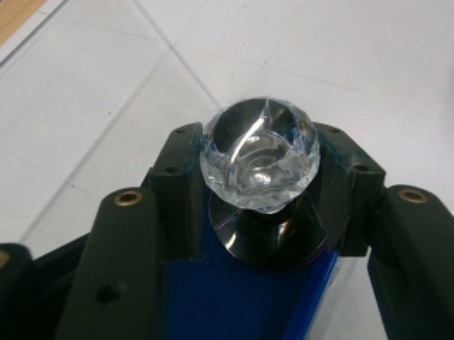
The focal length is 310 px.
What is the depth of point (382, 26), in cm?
19.6
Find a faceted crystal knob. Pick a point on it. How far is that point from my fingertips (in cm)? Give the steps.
Where the fingertips would meet: pixel (253, 157), depth: about 10.8 cm
Faceted crystal knob: pixel (258, 156), depth: about 9.4 cm
Forward = object depth - fingertip depth = 9.4 - 10.8 = -1.4 cm
Right of the fingertips: about 0.1 cm
Down from the fingertips: about 0.0 cm
Total distance = sqrt(forward^2 + right^2 + down^2) = sqrt((-1.4)^2 + 0.1^2 + 0.0^2) = 1.4 cm
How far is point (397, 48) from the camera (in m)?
0.187
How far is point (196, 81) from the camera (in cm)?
20.3
